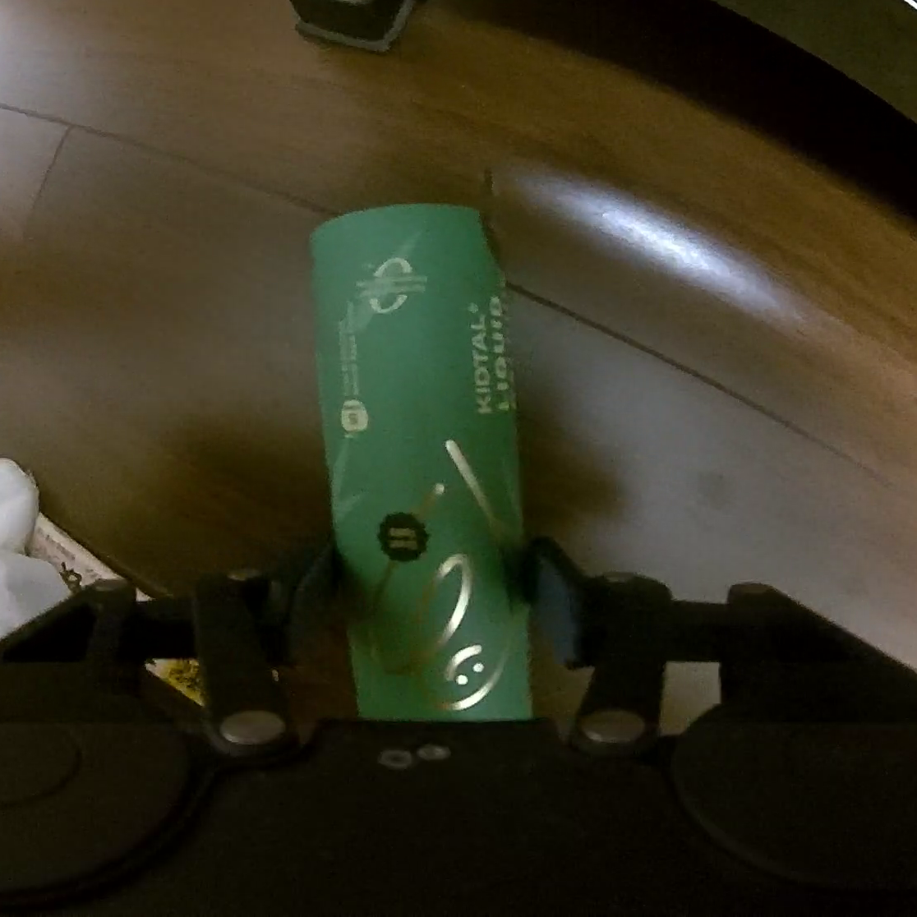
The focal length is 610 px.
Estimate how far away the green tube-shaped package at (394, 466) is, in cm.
13.0
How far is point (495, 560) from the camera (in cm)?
12.3
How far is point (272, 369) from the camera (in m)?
0.19
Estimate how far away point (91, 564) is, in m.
0.20
